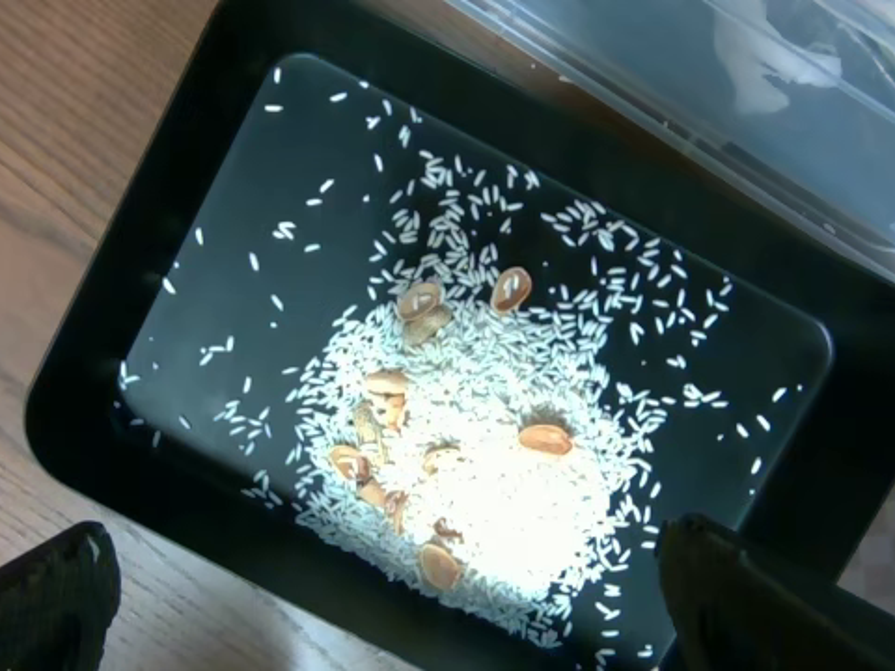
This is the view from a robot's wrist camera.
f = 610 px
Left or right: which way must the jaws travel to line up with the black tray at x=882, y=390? right
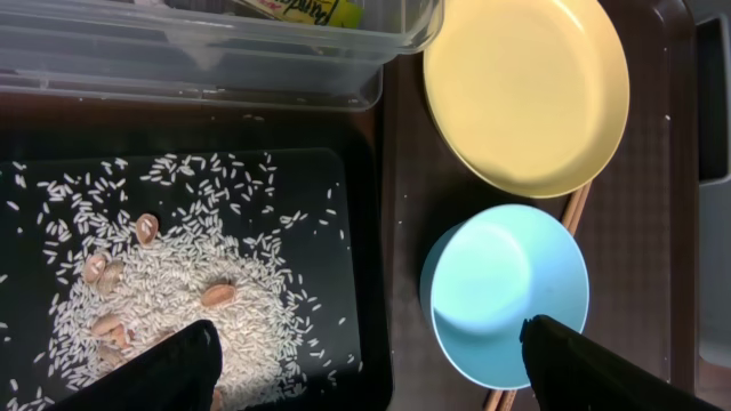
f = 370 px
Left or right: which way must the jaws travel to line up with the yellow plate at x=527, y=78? right
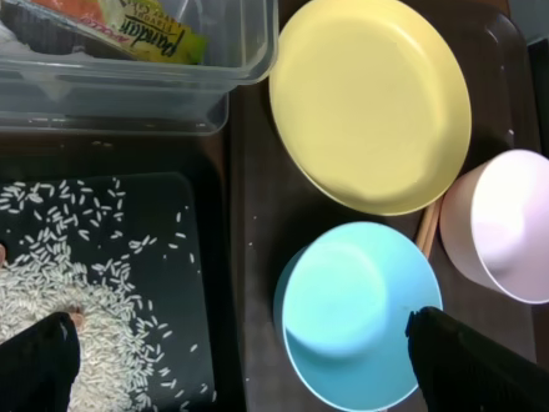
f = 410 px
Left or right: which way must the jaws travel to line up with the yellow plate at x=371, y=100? right
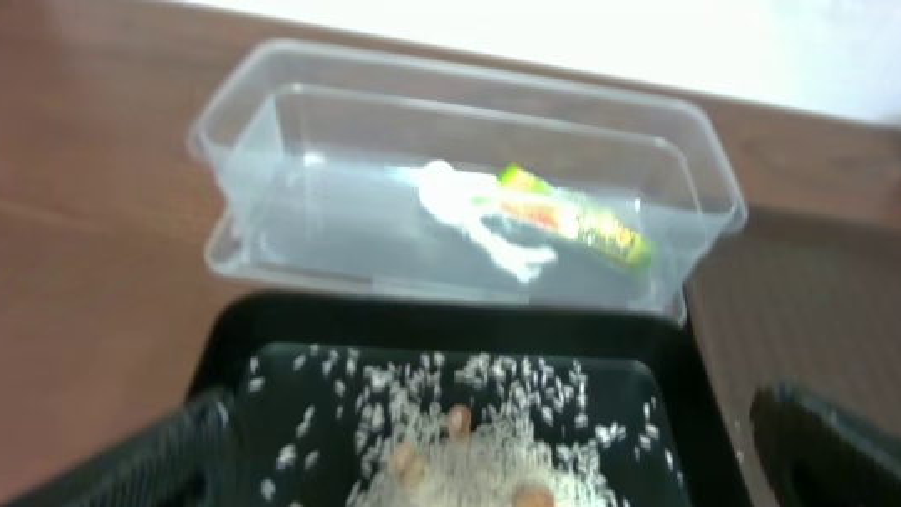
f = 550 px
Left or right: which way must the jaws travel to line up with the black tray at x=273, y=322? left
